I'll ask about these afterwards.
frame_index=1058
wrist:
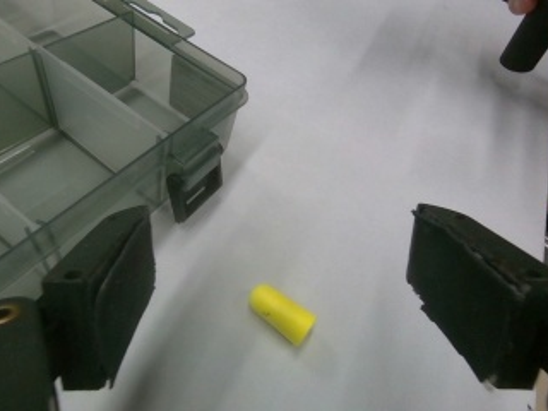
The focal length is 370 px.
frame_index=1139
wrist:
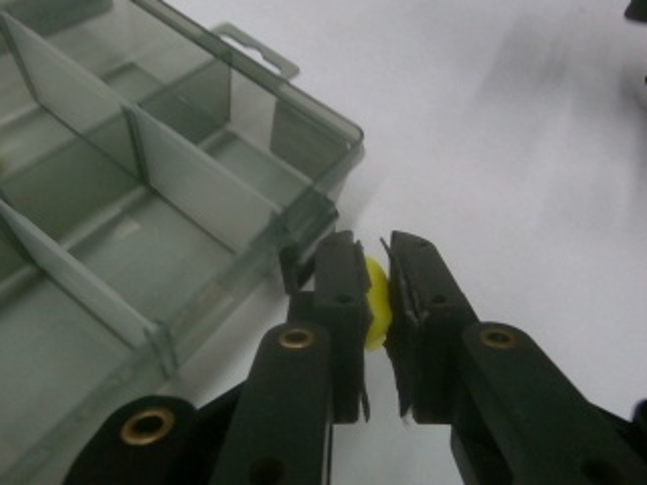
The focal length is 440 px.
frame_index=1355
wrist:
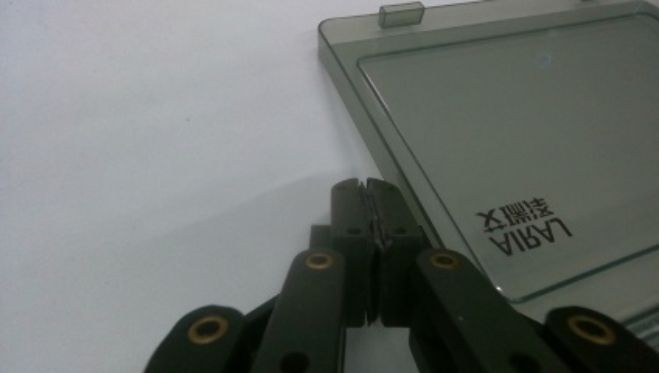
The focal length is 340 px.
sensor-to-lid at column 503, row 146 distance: 4.7 in
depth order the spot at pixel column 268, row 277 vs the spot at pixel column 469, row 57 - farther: the spot at pixel column 469, row 57
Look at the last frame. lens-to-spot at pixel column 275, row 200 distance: 4.5 in
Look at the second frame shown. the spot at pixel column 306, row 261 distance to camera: 5.9 in
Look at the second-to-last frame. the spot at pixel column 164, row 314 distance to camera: 5.9 in
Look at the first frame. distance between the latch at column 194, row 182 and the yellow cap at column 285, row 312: 2.2 in
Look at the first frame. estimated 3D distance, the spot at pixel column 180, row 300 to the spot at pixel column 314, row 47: 7.9 in
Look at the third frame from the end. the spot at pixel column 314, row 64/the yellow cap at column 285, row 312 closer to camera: the yellow cap at column 285, row 312
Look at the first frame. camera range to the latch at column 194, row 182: 5.4 in
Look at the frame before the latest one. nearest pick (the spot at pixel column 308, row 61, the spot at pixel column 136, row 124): the spot at pixel column 136, row 124
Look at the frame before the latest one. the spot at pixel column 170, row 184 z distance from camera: 6.4 in
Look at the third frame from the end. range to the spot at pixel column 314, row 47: 10.3 in
